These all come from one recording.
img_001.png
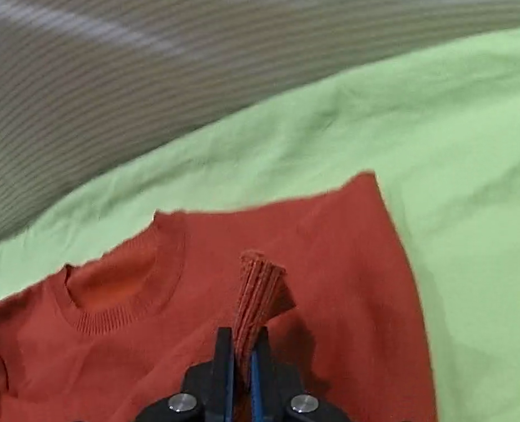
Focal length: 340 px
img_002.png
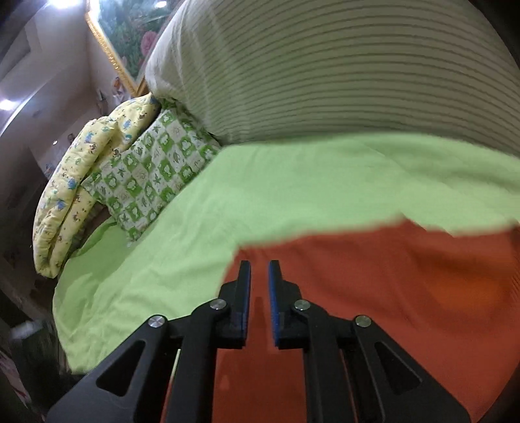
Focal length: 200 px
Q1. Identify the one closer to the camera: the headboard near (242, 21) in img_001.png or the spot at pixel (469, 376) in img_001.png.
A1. spot at pixel (469, 376) in img_001.png

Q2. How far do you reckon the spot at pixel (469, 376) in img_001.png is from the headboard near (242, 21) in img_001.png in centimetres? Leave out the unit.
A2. 28.6

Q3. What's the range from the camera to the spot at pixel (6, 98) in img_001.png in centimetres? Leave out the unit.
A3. 29.1

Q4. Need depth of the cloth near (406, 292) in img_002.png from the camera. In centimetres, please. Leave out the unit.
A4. 11.1

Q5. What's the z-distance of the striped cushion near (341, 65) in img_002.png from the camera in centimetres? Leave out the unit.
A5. 15.2

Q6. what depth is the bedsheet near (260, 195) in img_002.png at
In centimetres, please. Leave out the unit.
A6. 26.8

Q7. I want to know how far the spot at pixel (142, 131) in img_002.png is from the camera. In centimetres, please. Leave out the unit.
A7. 43.3

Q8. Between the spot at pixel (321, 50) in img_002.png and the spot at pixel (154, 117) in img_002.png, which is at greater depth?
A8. spot at pixel (154, 117) in img_002.png

